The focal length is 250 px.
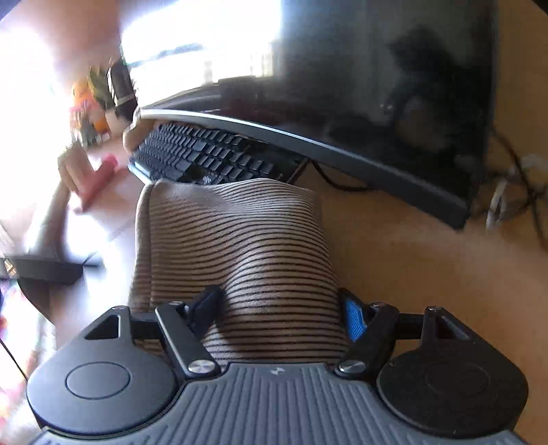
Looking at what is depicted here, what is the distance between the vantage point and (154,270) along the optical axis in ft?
0.436

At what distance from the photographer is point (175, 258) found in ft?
0.445

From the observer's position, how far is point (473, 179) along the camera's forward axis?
0.104 m

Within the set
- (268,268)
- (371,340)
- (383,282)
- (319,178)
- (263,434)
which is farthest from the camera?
(319,178)

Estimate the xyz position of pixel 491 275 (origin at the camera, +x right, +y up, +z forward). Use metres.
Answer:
(0.179, -0.034, 0.158)

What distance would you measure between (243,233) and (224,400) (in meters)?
0.098

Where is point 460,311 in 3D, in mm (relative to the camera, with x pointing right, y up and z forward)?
(135, -56, 148)

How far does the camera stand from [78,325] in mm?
210

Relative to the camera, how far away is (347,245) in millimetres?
215

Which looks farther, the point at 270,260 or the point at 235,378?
the point at 270,260

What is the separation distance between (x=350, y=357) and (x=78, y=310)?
0.313m

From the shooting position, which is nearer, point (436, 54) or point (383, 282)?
point (436, 54)

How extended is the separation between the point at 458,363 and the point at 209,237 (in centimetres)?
13.0

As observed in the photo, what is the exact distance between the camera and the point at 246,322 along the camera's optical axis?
0.367 feet

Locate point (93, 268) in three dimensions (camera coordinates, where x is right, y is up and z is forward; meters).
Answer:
(-0.251, -0.045, 0.277)

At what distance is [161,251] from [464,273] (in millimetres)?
223

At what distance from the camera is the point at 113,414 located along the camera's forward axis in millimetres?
35

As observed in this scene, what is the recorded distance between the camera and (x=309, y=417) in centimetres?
4.3

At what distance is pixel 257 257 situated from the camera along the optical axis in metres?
0.128

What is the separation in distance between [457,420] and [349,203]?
234 mm

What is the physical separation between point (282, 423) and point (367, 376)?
0.086 ft

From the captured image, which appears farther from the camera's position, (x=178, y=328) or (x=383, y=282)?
(x=383, y=282)

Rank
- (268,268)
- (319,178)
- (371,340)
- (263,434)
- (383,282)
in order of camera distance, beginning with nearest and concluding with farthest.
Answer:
(263,434) < (371,340) < (268,268) < (383,282) < (319,178)
